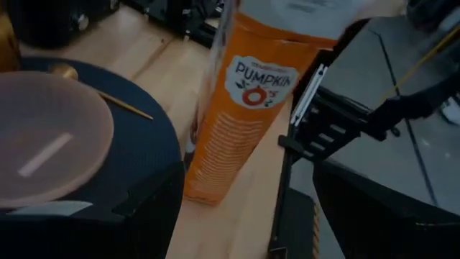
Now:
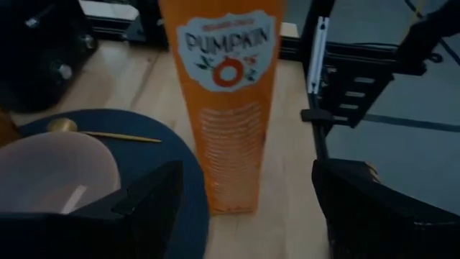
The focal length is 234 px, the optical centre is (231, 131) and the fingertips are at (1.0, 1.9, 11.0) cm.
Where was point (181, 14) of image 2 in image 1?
[243, 50]
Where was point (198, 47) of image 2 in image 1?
[243, 73]
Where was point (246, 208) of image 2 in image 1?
[210, 201]
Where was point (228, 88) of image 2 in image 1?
[249, 105]
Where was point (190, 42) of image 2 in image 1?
[239, 68]
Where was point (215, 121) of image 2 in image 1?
[226, 124]
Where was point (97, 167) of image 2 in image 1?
[92, 124]
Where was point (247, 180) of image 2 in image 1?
[226, 179]
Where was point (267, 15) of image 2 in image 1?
[296, 71]
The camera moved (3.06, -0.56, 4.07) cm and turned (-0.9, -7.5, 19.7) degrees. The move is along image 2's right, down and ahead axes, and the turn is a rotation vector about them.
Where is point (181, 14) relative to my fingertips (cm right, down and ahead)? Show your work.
Match in image 1: (243, 50)
Lens distortion: small
Corrected for the turn = (243, 50) rotated by (0.9, 7.5, -19.7) degrees = (244, 41)
Disparity in x = 244 − 181 = 63 px
Pixels from centre = 244 − 231 = 13 px
Depth = (focal length × move right − pixels from centre × move ahead) ÷ disparity = (234 × 3.06 − 13 × 4.07) ÷ 63 = (716.04 − 52.91) ÷ 63 = 663.13 ÷ 63 = 10.5 cm
Right of the camera = (x − centre x) × depth ÷ focal length = (181 − 231) × 10.5 ÷ 234 = -2.2 cm
Down from the camera = (y − centre y) × depth ÷ focal length = (14 − 131) × 10.5 ÷ 234 = -5.2 cm
Offset = (right, down, depth) − fingertips = (-2.2, -5.2, 10.5) − (1.0, 1.9, 11.0) = (-3.2, -7.1, -0.5) cm
Would the fingertips close on that exact spot? no
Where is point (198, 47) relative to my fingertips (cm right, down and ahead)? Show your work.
Match in image 1: (243, 73)
Lens distortion: small
Corrected for the turn = (243, 73) rotated by (0.9, 7.5, -19.7) degrees = (252, 63)
Disparity in x = 252 − 198 = 54 px
Pixels from centre = 252 − 231 = 21 px
Depth = (focal length × move right − pixels from centre × move ahead) ÷ disparity = (234 × 3.06 − 21 × 4.07) ÷ 54 = (716.04 − 85.47) ÷ 54 = 630.57 ÷ 54 = 11.7 cm
Right of the camera = (x − centre x) × depth ÷ focal length = (198 − 231) × 11.7 ÷ 234 = -1.6 cm
Down from the camera = (y − centre y) × depth ÷ focal length = (47 − 131) × 11.7 ÷ 234 = -4.2 cm
Offset = (right, down, depth) − fingertips = (-1.6, -4.2, 11.7) − (1.0, 1.9, 11.0) = (-2.6, -6.1, 0.7) cm
Would the fingertips close on that exact spot? no
